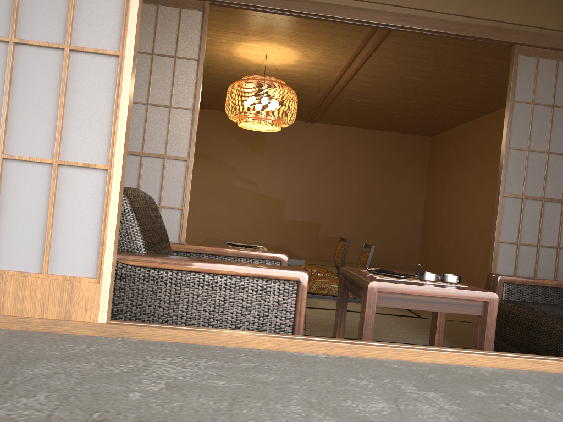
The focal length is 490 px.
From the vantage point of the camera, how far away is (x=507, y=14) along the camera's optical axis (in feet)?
10.1

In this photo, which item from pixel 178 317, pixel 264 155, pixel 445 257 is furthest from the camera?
pixel 264 155

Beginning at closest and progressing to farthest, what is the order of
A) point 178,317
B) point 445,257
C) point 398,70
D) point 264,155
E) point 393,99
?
point 178,317
point 398,70
point 393,99
point 445,257
point 264,155

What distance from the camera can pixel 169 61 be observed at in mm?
3113

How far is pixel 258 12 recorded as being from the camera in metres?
4.33

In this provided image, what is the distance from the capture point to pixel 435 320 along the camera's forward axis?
8.01 feet

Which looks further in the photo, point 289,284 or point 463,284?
point 463,284

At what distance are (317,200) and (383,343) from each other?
7.66m

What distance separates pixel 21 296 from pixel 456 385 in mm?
1058

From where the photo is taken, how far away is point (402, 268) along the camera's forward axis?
8.95 metres

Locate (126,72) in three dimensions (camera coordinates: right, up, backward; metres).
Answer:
(-0.39, 0.37, -1.21)

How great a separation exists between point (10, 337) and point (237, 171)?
7769 millimetres

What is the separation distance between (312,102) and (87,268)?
531 cm

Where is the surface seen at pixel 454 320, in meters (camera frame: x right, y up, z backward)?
(1.45, -0.84, -4.10)

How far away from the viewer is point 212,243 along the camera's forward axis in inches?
206

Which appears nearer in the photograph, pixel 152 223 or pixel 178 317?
pixel 178 317

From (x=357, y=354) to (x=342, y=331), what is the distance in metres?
1.14

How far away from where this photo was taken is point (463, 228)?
24.4ft

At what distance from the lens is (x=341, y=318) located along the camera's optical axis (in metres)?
2.38

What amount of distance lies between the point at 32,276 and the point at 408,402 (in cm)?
93

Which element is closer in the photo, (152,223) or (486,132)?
(152,223)

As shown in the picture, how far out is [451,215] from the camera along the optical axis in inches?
311

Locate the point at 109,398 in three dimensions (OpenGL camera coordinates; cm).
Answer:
(-29, -30, -84)
